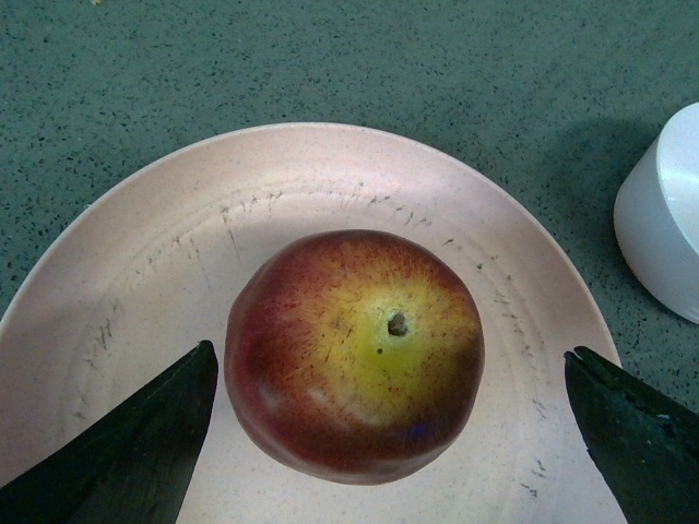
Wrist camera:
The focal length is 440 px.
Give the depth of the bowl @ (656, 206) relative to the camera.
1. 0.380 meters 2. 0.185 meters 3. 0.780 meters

2. 0.185 meters

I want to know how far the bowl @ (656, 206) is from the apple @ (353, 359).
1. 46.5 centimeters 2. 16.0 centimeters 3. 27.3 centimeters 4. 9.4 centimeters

2. 16.0 centimeters

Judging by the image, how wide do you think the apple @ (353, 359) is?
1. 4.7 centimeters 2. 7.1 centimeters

2. 7.1 centimeters

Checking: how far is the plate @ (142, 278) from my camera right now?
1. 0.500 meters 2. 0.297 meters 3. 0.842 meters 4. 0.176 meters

4. 0.176 meters

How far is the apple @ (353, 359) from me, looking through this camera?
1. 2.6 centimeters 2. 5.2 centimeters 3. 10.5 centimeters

3. 10.5 centimeters

